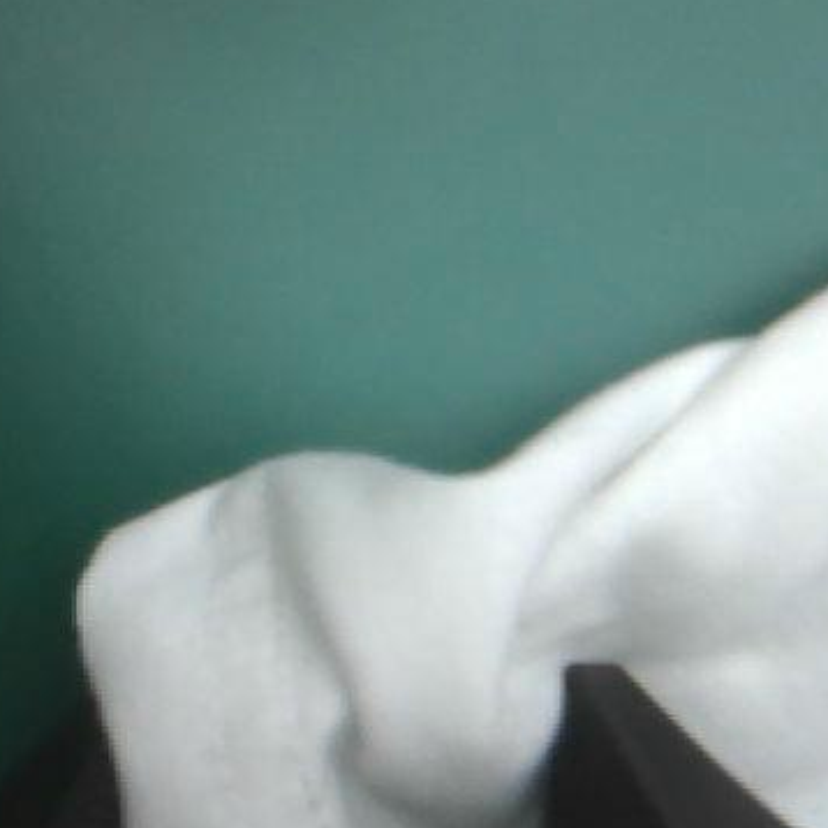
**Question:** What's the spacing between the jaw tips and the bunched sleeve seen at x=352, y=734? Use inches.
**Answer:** Roughly 0.5 inches

